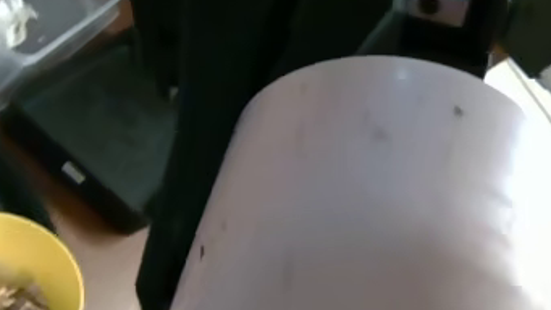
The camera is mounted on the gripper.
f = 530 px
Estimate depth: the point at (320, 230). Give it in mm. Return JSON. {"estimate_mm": 75}
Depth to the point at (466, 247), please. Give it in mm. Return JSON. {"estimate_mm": 72}
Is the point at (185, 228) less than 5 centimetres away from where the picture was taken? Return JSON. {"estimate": false}
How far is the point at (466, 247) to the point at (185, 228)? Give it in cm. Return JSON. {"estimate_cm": 5.1}
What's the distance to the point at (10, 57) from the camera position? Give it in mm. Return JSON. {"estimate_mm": 473}
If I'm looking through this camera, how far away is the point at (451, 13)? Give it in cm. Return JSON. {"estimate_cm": 13.3}
